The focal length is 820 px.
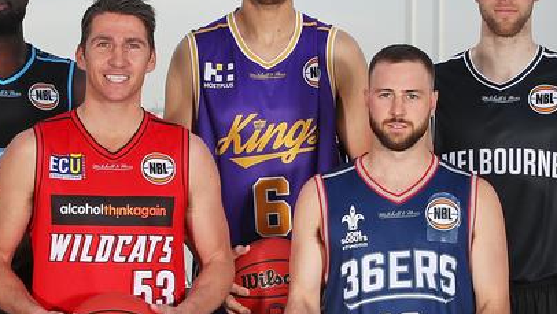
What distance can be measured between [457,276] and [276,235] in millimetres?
786

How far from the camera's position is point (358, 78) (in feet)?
8.59

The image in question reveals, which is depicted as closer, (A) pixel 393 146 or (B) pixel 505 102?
(A) pixel 393 146

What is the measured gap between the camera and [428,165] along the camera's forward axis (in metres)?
2.01

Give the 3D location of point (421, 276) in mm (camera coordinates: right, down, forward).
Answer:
(333, 277, 1908)

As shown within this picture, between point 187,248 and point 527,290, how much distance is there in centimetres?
99

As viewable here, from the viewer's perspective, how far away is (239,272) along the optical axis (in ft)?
7.46

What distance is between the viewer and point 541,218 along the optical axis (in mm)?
2395

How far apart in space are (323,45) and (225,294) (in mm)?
954

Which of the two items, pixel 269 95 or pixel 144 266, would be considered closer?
pixel 144 266

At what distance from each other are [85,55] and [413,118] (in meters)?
0.81

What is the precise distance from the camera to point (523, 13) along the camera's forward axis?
7.97 ft

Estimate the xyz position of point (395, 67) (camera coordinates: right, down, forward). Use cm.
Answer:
(28, -21, 192)

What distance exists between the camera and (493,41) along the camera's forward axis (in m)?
2.51

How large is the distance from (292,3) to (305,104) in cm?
34

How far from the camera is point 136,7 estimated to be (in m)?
2.05

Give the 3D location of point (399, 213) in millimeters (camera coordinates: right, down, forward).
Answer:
(289, 134, 1952)

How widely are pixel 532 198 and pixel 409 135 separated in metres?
0.67

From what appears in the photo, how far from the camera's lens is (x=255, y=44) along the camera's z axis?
2.60 metres

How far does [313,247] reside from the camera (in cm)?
197
